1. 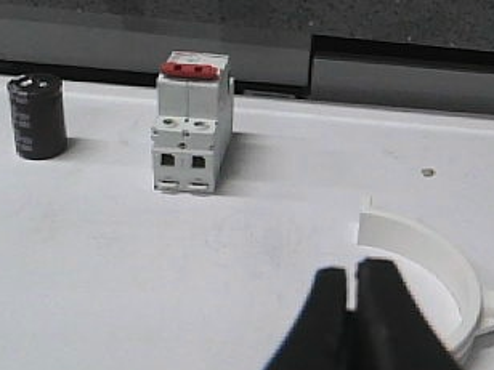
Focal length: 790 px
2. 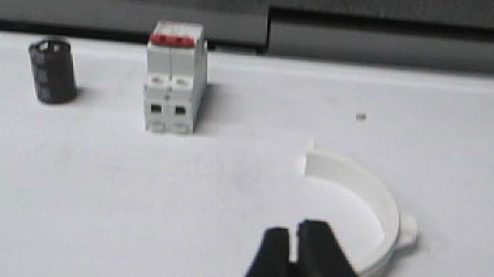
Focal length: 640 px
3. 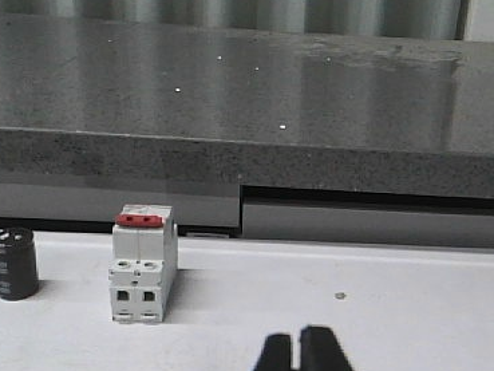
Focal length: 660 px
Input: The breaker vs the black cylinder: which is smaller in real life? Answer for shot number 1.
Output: The black cylinder.
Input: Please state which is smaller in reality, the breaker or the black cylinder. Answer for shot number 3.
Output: The black cylinder.
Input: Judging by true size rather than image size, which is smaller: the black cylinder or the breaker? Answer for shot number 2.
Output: The black cylinder.
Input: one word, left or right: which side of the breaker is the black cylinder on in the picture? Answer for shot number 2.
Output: Left.
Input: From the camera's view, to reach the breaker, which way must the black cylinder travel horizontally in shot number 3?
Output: Right.
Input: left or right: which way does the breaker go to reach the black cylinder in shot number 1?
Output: Left.
